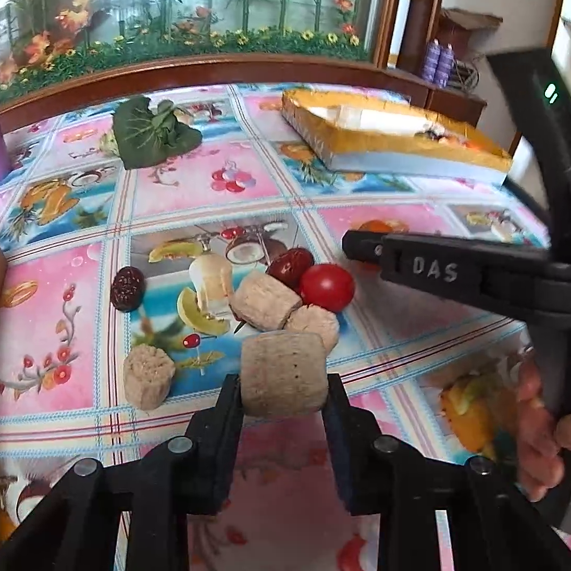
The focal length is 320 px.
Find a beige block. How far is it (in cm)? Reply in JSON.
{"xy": [283, 365], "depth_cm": 11.9}
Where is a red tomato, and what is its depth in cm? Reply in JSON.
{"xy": [326, 285], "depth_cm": 16.9}
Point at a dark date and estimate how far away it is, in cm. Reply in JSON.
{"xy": [129, 281], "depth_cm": 17.1}
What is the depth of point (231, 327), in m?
0.174
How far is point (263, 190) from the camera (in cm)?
26.4
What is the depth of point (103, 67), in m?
0.804
